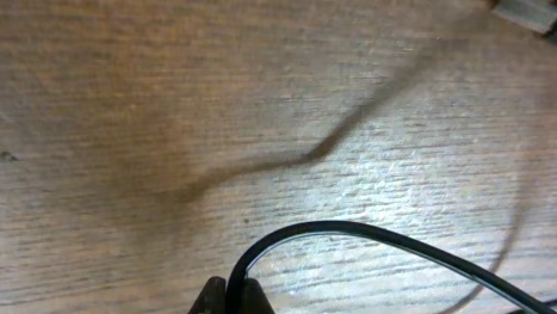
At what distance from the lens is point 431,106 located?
110 millimetres

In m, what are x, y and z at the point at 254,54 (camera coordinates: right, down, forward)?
(-0.006, -0.023, 0.088)

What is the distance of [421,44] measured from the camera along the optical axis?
3.95 inches

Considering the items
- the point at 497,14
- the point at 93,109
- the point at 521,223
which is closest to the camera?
the point at 93,109

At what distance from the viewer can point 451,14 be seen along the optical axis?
9.9cm

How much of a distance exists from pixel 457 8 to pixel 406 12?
0.014m

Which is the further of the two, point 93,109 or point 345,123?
point 345,123

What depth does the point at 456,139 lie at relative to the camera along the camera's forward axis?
0.118 m

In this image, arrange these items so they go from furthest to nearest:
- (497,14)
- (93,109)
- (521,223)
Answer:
1. (521,223)
2. (497,14)
3. (93,109)

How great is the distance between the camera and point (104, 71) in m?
0.079

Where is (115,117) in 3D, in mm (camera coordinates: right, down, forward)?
(-37, -9, 84)

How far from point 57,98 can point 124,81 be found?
0.047 ft

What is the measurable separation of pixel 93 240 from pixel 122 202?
0.045 ft

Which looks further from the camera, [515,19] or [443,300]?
[443,300]

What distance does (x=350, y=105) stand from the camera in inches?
4.01

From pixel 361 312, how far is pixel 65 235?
10.4 centimetres

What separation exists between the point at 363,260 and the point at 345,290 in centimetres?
1.3

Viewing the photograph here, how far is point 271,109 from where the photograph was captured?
0.312ft

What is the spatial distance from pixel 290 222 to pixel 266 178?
0.018m

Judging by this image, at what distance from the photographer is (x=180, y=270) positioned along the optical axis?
109 mm

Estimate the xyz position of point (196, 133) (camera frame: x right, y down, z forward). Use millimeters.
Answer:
(-20, -6, 92)

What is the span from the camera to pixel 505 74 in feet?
0.371
